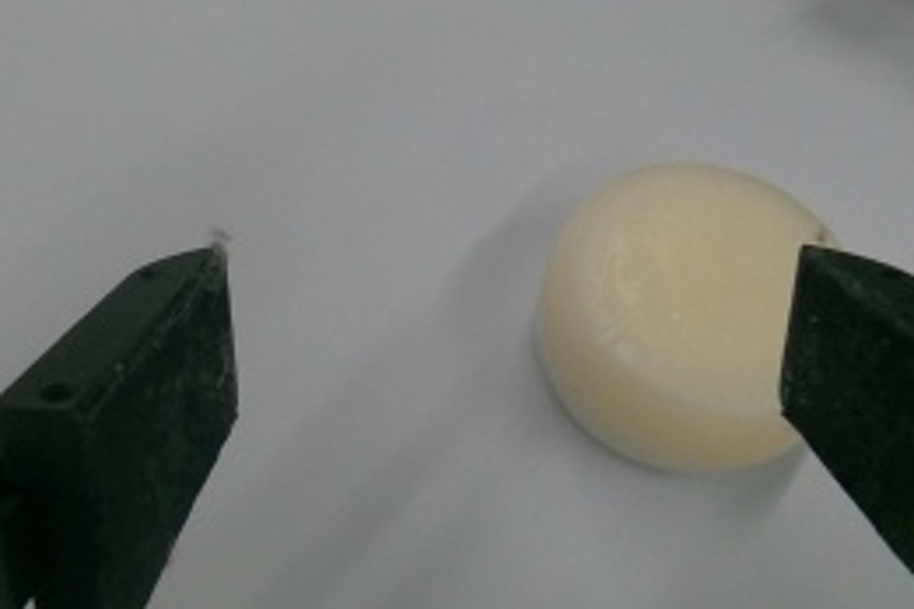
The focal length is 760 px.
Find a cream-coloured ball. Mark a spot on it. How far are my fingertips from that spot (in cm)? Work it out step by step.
Where the fingertips would meet: at (495, 299), depth ~ 11.4 cm
Cream-coloured ball: at (663, 295), depth ~ 15.3 cm
Ahead = object depth - fingertip depth = 15.3 - 11.4 = 3.9 cm
Right of the fingertips ~ 3.7 cm
Down from the fingertips ~ 0.2 cm
Straight-line distance = sqrt(ahead**2 + right**2 + down**2) = sqrt(3.9**2 + 3.7**2 + 0.2**2) = 5.4 cm
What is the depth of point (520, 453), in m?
0.17
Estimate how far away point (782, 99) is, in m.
0.23
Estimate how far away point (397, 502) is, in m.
0.16
